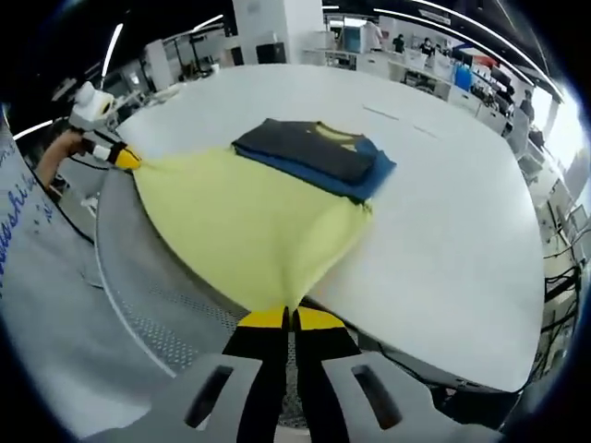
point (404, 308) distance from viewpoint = 20.0 cm
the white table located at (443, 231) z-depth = 25.7 cm
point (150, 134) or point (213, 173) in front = point (213, 173)
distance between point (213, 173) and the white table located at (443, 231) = 40.3 cm
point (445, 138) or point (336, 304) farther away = point (445, 138)
